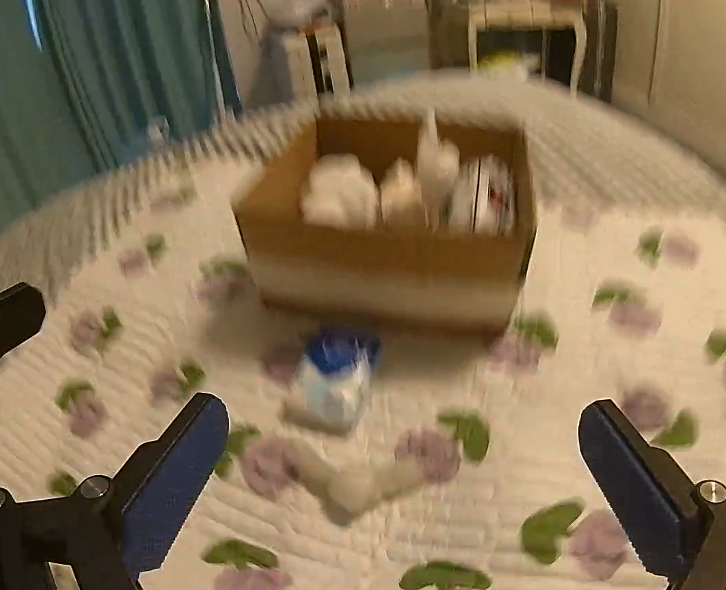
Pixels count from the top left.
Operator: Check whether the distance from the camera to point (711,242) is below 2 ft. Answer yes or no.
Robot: Yes
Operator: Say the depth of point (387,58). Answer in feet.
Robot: Around 6 ft
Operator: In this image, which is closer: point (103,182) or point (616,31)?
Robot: Point (103,182)
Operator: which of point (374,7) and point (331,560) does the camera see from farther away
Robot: Point (374,7)
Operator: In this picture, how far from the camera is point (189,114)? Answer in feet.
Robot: Around 7 ft
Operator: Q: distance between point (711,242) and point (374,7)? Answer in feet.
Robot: Around 6 ft
